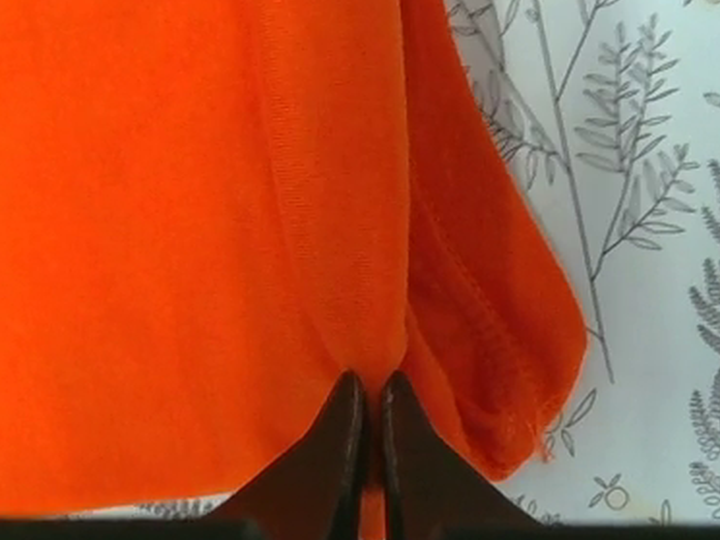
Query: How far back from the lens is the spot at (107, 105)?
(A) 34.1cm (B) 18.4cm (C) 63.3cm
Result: B
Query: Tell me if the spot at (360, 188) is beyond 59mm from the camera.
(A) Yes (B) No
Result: A
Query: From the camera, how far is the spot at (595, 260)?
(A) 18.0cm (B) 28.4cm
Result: A
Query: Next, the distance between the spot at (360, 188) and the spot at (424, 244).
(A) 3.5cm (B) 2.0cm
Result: A
